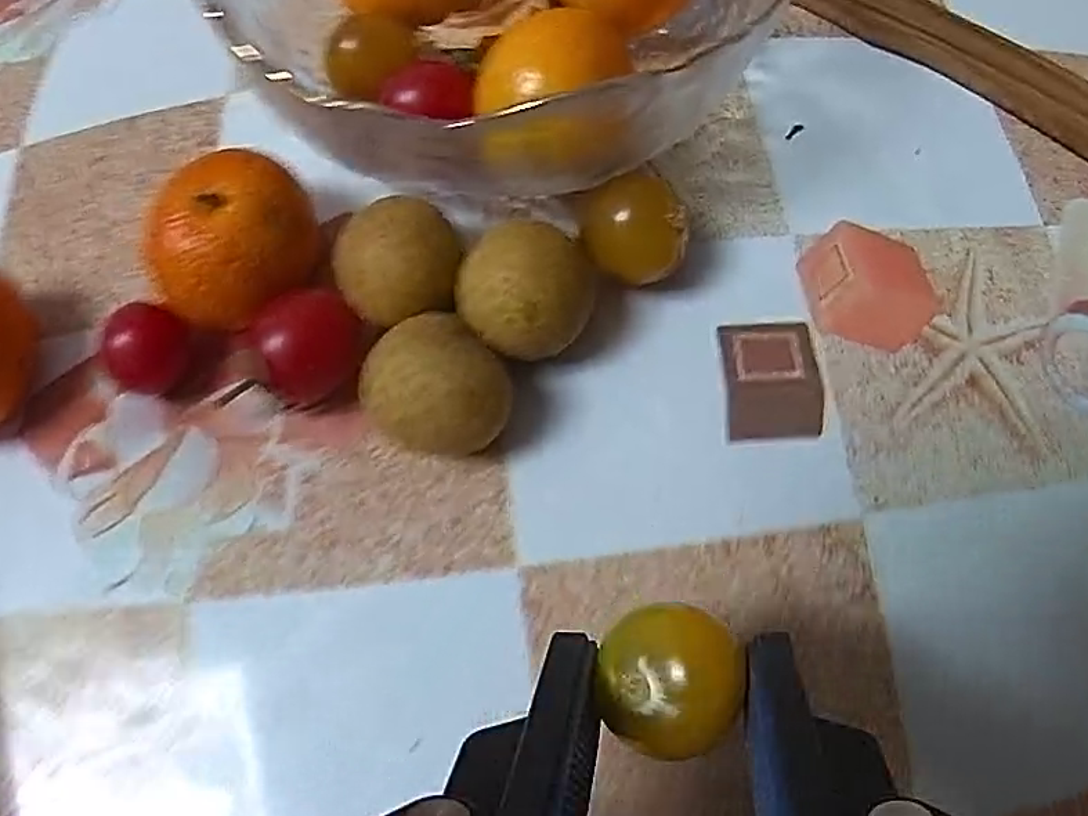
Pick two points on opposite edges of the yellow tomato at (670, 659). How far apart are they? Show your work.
Actual size ~ 2.2 cm
Opposite edges: (670, 603), (670, 761)
Size in the image = 761 - 603 = 158 px
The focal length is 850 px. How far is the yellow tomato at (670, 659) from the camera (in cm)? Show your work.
Depth = focal length * actual size / size in the image = 850 * 2.2 / 158 = 11.8 cm
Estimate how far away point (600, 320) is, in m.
0.170
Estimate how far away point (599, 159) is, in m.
0.153
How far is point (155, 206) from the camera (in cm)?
14.2
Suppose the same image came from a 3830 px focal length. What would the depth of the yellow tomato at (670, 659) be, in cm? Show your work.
Depth = focal length * actual size / size in the image = 3830 * 2.2 / 158 = 53.3 cm
